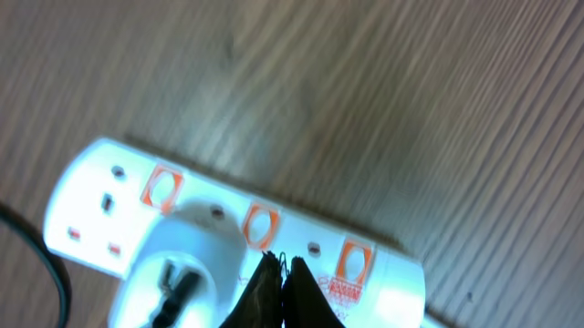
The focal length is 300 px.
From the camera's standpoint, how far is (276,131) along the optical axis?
175mm

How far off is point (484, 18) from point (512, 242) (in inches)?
5.41

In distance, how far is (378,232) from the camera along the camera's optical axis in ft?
0.591

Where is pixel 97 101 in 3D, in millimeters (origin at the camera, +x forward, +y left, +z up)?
(173, 114, 36)

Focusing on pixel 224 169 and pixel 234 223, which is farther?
pixel 224 169

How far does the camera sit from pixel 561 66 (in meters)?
0.175

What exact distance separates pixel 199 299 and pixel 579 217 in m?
0.228

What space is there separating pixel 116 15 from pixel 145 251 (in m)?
0.137

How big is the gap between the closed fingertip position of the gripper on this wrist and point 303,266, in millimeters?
13

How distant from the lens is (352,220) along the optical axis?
179 mm

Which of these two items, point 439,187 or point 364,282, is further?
point 439,187

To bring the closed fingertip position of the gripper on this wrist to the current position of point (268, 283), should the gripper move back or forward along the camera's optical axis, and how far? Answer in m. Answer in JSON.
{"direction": "back", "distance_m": 0.022}

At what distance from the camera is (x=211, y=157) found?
175 millimetres

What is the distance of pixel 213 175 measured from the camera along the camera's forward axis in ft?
0.578

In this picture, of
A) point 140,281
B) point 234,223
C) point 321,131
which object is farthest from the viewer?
point 321,131

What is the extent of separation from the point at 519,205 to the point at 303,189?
0.134 meters

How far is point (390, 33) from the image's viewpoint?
17.0 cm

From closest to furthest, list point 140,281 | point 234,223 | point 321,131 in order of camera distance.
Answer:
1. point 140,281
2. point 234,223
3. point 321,131

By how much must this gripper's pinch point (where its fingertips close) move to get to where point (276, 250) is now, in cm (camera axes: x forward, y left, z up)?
(6.0, 0.6, -1.1)

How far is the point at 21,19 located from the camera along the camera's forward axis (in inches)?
6.67

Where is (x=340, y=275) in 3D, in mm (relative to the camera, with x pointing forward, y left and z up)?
(156, -27, -60)

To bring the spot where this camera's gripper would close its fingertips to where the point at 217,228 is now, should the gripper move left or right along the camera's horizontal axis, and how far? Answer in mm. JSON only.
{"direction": "left", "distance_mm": 34}

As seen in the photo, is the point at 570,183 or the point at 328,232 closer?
the point at 328,232

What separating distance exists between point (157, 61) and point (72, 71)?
5.1 centimetres

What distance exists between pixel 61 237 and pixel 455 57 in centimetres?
24.0

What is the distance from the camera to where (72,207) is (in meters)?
0.152

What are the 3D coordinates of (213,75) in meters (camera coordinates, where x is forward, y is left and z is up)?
(0.172, 0.044, 0.051)
